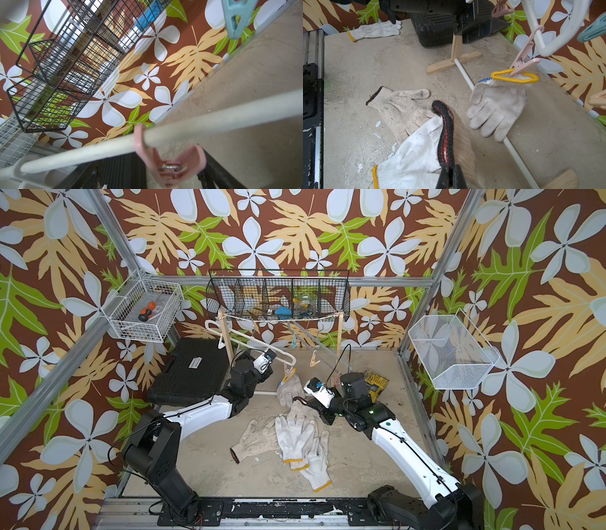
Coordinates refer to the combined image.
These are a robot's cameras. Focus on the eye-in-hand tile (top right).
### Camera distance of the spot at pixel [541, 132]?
35.6 centimetres

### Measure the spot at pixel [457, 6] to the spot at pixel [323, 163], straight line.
41.2 centimetres

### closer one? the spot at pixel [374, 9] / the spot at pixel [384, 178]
The spot at pixel [384, 178]

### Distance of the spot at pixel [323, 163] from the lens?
26.8 centimetres

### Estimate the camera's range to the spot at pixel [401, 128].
32.5 centimetres

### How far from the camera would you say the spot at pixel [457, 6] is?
19.2 centimetres

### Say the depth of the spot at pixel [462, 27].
21.8 centimetres

